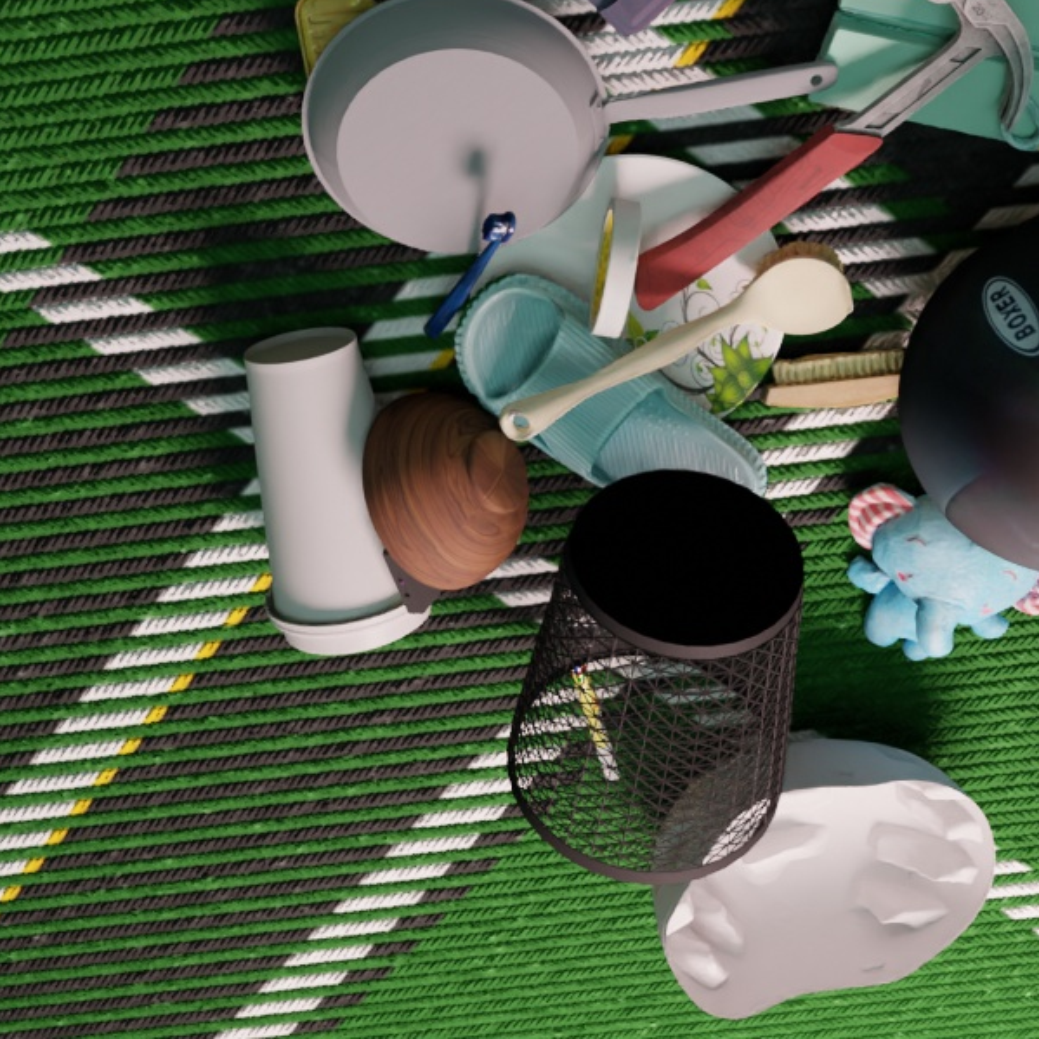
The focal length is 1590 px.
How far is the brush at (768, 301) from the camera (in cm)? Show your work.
Opposite edges: (501, 410), (848, 281)
Physical size across the view ~ 25.3 cm
Size in pixels = sqrt((848 - 501)**2 + (410 - 281)**2) = 370 px
Distance = focal length * physical size / size in pixels = 1590 * 25.3 / 370 = 108.7 cm
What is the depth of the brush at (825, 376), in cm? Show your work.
Opposite edges: (768, 388), (899, 377)
Physical size across the view ~ 9.8 cm
Size in pixels = sqrt((899 - 768)**2 + (388 - 377)**2) = 131 px
Distance = focal length * physical size / size in pixels = 1590 * 9.8 / 131 = 118.9 cm
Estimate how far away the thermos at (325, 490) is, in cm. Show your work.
Opposite edges: (273, 335), (372, 651)
Physical size across the view ~ 24.5 cm
Size in pixels = sqrt((372 - 273)**2 + (651 - 335)**2) = 331 px
Distance = focal length * physical size / size in pixels = 1590 * 24.5 / 331 = 117.7 cm
